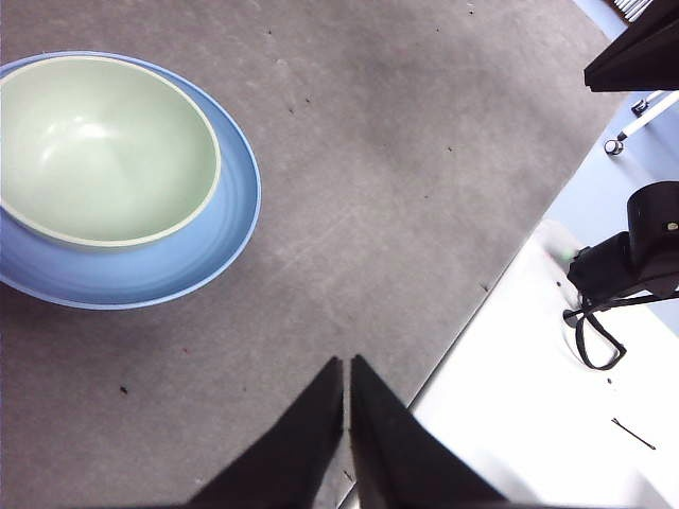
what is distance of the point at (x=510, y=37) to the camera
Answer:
Around 68.5 cm
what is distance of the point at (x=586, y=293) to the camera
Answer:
Around 49.9 cm
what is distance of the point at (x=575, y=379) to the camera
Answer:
Around 46.7 cm
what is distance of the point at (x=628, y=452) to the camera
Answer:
Around 45.8 cm
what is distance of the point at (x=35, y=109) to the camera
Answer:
Around 28.6 cm
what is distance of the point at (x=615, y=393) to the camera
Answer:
Around 48.4 cm
